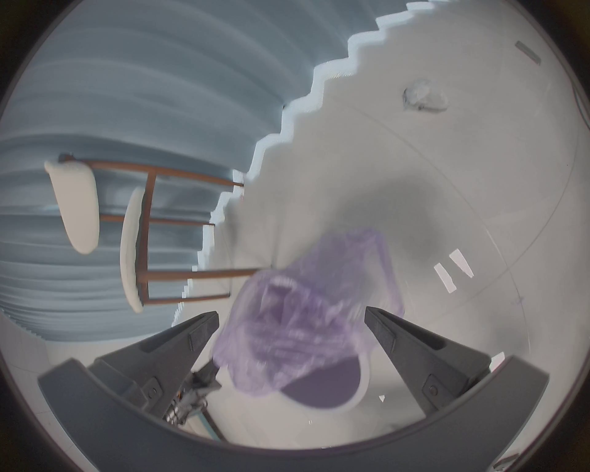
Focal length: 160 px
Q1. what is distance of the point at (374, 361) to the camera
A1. approximately 12.7 in

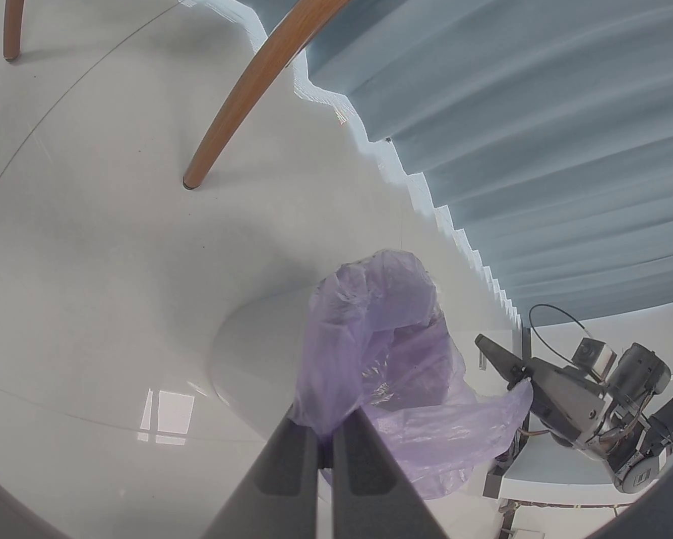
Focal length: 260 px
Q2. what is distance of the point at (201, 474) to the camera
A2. approximately 11.1 in

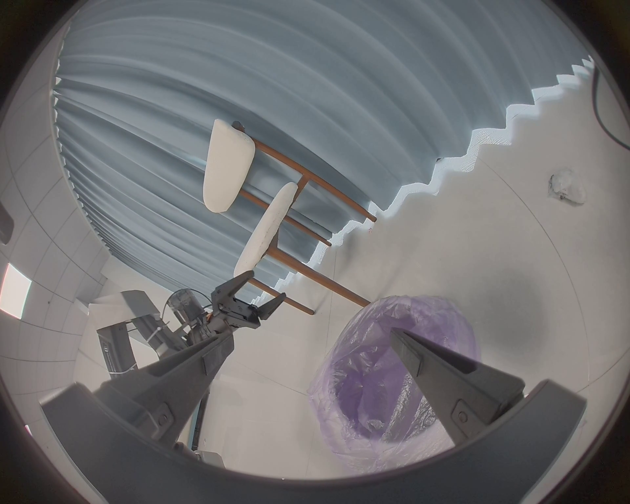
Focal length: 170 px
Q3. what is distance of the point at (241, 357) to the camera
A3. approximately 59.5 in

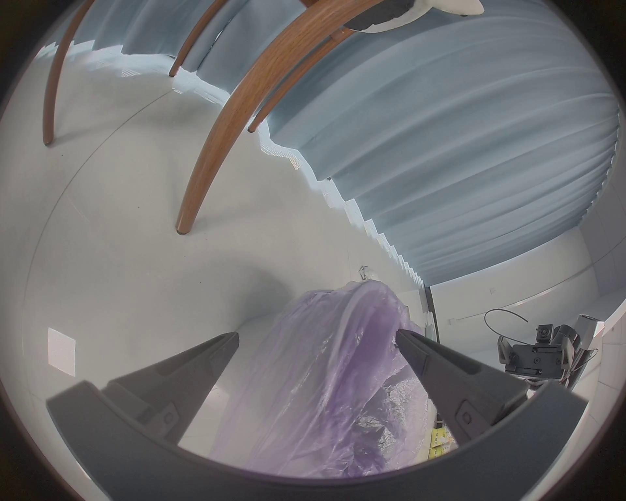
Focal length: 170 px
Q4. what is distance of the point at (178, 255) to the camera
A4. approximately 9.4 in

